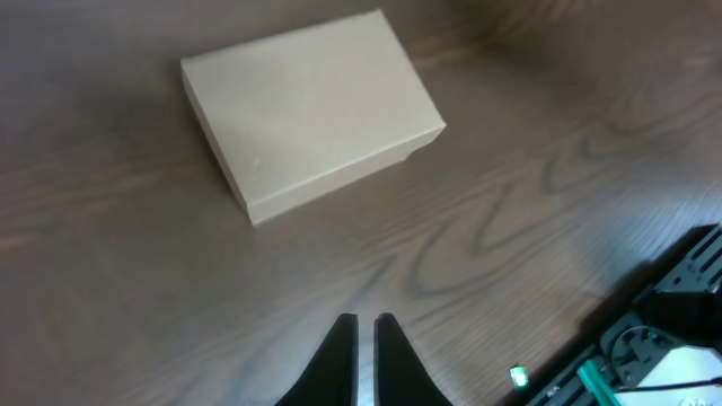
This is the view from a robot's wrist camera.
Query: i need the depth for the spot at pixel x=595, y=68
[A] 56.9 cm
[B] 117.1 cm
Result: [A] 56.9 cm
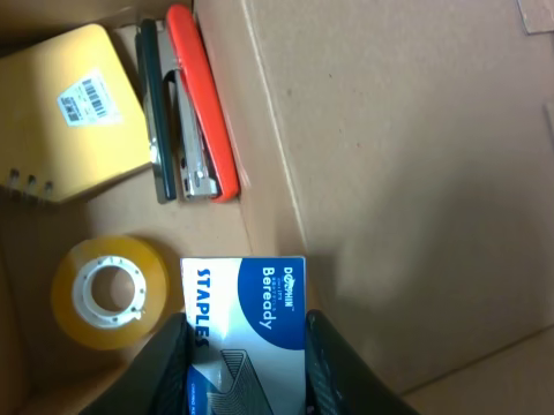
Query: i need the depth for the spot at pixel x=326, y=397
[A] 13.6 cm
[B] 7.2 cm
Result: [B] 7.2 cm
